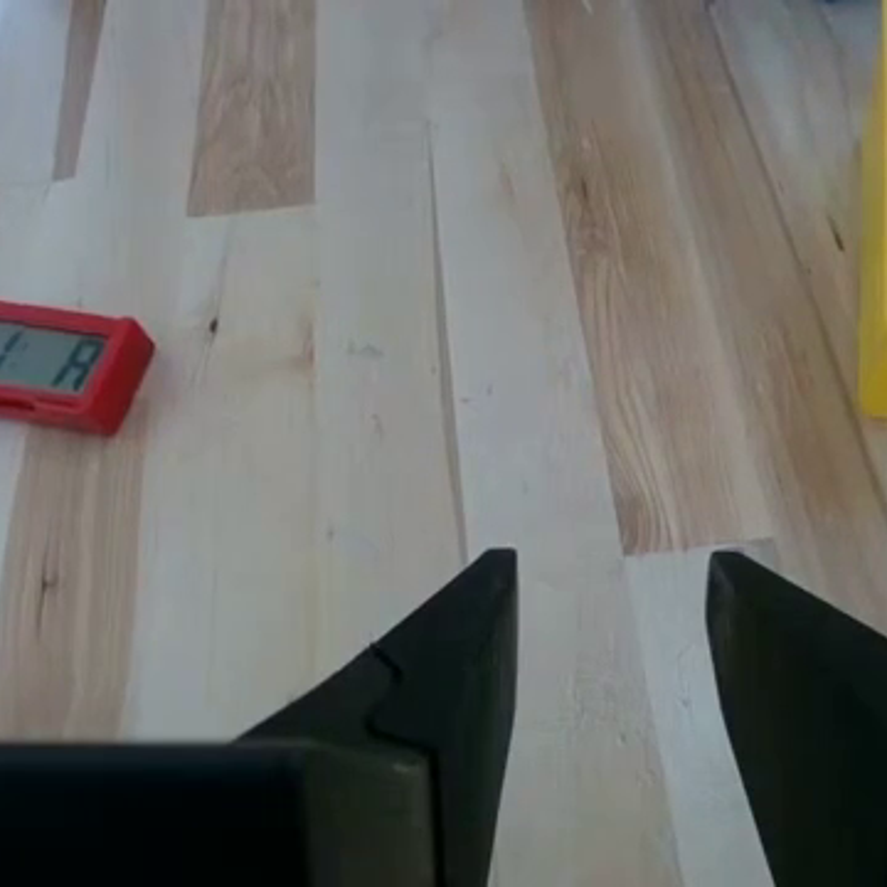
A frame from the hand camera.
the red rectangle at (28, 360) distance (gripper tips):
22.4 centimeters
